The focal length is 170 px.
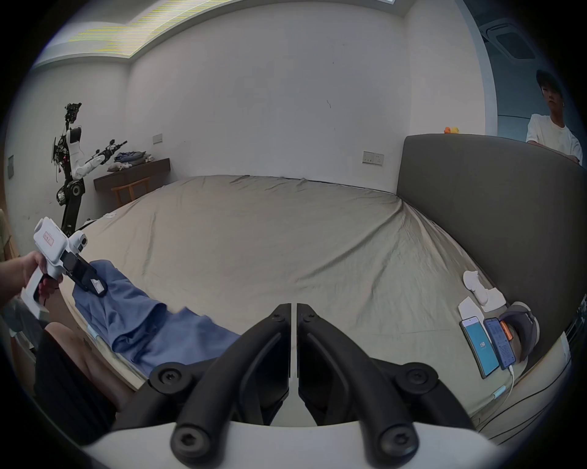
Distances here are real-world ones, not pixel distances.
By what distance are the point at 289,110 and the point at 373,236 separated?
1158 mm

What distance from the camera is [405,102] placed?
3.023ft

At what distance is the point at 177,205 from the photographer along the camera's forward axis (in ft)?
2.542

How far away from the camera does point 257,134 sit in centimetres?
124.8

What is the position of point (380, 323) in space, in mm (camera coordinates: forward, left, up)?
(272, -164, -166)

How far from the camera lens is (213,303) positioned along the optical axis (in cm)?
30.1

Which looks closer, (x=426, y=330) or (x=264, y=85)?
(x=426, y=330)

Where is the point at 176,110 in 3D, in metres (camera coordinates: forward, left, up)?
(1.171, 1.152, 1.235)

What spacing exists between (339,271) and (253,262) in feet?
0.698

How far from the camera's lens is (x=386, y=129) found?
3.527ft

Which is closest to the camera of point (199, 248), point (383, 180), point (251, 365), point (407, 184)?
point (251, 365)

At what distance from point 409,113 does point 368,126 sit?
1.312ft

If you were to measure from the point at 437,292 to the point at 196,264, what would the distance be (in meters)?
0.622

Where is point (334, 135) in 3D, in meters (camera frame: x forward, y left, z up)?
(1.176, -0.318, 0.769)

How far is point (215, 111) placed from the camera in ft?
3.854

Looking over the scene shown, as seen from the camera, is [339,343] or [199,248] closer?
[339,343]

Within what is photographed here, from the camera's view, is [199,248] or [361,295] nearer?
[361,295]

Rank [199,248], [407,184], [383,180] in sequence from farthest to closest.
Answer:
1. [383,180]
2. [407,184]
3. [199,248]

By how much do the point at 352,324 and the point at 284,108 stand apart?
1435 millimetres

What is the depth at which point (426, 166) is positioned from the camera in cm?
78.5

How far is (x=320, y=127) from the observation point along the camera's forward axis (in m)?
1.163

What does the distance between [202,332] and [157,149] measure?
2.107 metres

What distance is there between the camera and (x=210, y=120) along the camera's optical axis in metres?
1.216
